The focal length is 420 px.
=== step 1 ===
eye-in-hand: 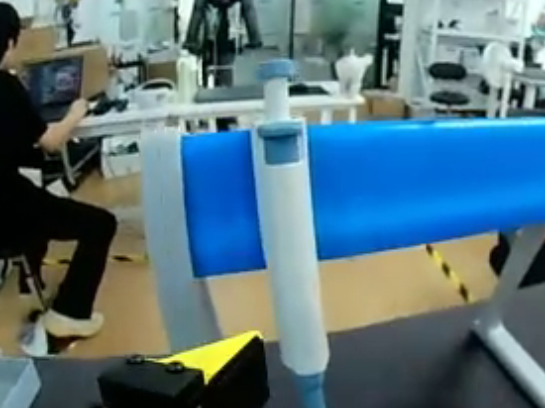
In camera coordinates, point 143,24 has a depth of 5.2 meters.
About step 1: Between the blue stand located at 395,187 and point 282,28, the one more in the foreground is the blue stand located at 395,187.
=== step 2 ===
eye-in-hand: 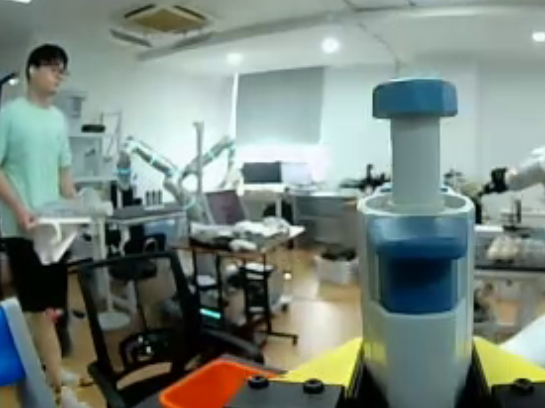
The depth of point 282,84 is 5.8 meters.
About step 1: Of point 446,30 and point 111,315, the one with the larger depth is point 446,30.
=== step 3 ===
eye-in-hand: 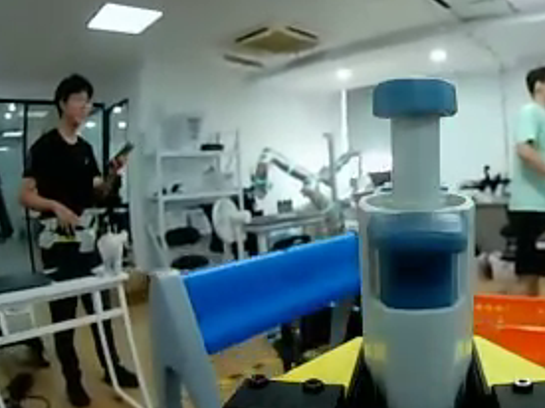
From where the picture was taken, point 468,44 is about 4.0 meters away.
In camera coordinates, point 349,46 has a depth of 4.5 meters.
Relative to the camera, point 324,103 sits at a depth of 6.5 meters.
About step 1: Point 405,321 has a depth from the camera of 0.4 meters.
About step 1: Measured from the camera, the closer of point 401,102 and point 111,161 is point 111,161.
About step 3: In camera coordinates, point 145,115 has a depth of 4.8 meters.
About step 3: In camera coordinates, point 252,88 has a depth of 5.7 meters.
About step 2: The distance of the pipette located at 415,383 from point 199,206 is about 3.0 meters.
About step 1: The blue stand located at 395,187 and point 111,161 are 3.2 meters apart.
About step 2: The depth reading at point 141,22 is 4.0 meters.
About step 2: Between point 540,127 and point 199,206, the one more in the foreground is point 199,206.
